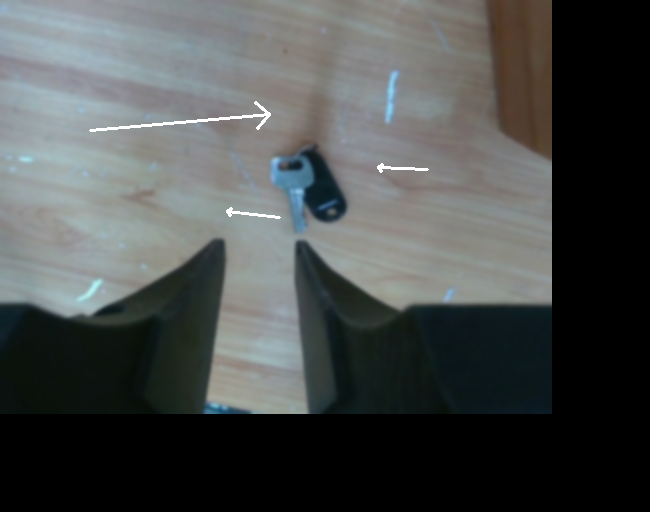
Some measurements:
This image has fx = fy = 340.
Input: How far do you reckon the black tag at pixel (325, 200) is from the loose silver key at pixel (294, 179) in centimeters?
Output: 2.3 centimeters
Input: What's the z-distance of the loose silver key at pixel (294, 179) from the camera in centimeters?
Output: 19.3 centimeters
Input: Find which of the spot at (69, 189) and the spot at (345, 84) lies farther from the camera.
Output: The spot at (69, 189)
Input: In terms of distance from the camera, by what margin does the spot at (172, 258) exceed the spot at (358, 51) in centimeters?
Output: 6.9 centimeters
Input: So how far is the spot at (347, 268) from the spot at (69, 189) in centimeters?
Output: 18.9 centimeters
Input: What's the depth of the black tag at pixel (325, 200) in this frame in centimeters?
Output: 19.9 centimeters
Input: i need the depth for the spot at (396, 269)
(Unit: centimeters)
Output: 22.2 centimeters
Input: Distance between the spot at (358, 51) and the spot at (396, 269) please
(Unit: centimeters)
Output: 13.7 centimeters
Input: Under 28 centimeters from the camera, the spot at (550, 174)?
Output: Yes
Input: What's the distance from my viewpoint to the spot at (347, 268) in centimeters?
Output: 22.5 centimeters
